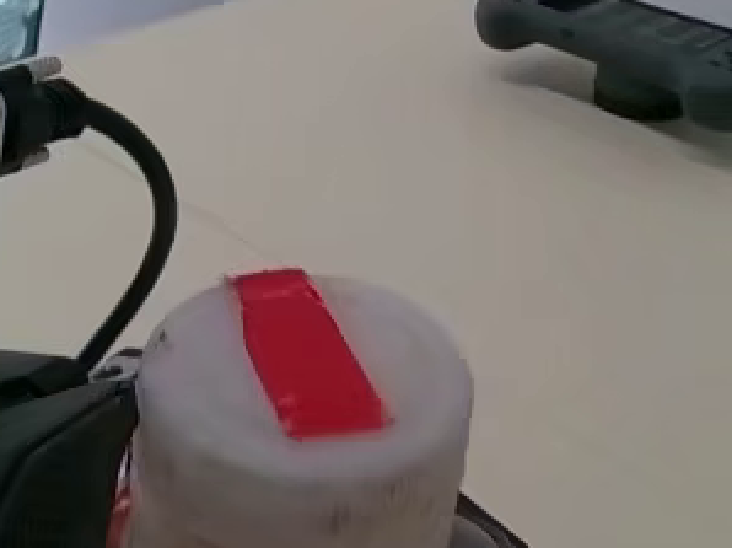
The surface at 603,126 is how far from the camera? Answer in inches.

Close to 25.7 inches.

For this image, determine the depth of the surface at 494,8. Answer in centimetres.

Roughly 68.7 centimetres.

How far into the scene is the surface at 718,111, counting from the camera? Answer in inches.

Roughly 22.6 inches.

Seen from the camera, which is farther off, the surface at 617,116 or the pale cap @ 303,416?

The more distant is the surface at 617,116.

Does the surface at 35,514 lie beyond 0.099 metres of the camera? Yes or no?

No

